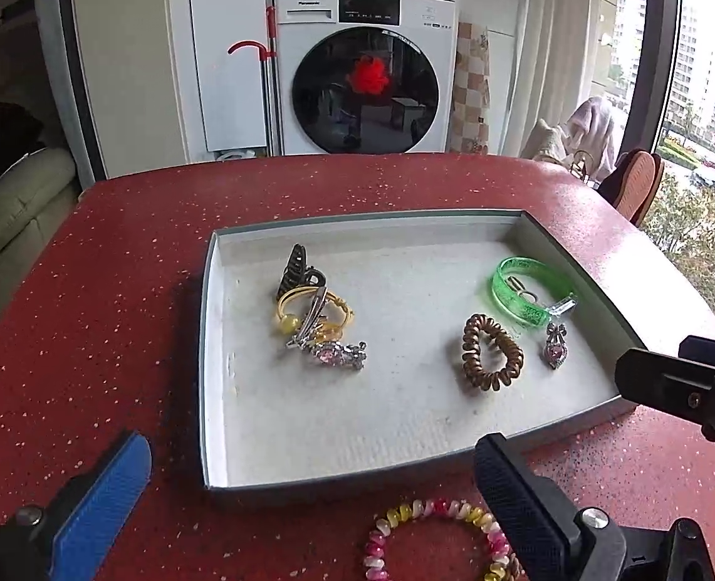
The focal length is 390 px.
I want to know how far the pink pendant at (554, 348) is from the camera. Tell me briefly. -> About 24.6 cm from the camera.
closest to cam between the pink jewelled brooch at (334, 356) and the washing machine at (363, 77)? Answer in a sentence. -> The nearer one is the pink jewelled brooch.
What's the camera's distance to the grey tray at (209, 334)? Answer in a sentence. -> I'd estimate 22.0 cm.
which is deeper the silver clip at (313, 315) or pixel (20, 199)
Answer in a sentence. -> Pixel (20, 199) is farther.
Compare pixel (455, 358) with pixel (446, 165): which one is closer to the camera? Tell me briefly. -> pixel (455, 358)
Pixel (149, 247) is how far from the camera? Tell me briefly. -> Roughly 33.4 cm from the viewpoint.
